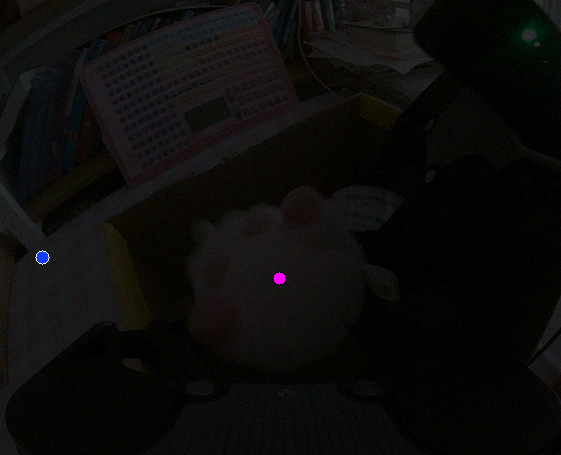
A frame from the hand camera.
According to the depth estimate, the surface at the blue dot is 33.7cm from the camera.
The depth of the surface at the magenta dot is 10.0cm.
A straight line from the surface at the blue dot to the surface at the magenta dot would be 45.1cm long.
